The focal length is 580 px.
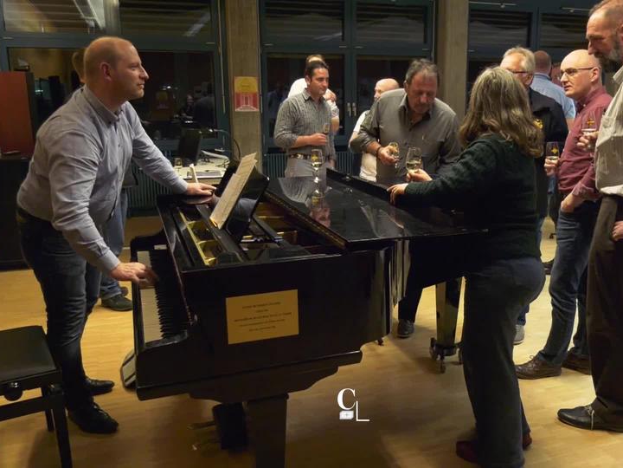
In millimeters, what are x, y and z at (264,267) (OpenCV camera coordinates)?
(-130, 93, 1644)

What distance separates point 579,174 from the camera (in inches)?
116

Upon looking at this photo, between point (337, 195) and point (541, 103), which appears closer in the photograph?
point (337, 195)

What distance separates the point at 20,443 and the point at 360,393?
1.54 metres

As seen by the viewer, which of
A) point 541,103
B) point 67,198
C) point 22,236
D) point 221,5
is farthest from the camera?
point 221,5

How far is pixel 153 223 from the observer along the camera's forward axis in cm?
671

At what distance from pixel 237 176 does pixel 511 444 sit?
4.68 ft

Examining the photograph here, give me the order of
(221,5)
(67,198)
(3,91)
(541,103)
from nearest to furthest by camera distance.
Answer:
(67,198) → (541,103) → (3,91) → (221,5)

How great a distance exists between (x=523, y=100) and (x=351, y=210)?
76cm

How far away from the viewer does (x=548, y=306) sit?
13.5 ft

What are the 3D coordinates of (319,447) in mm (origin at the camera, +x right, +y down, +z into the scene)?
(37, 915, 2510)

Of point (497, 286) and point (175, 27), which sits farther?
point (175, 27)

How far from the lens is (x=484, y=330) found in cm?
210

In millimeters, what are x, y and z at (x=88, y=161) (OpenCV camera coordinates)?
(-784, -255, 2126)

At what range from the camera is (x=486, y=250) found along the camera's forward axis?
2071 millimetres

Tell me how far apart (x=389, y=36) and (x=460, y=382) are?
17.4ft

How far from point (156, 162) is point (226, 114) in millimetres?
4230

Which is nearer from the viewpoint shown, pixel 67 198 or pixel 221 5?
pixel 67 198

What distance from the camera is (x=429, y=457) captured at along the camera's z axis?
94.7 inches

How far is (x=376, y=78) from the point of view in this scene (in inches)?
291

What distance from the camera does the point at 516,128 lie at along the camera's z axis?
200 cm

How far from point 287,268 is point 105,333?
2.49m

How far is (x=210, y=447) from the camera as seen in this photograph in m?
2.48
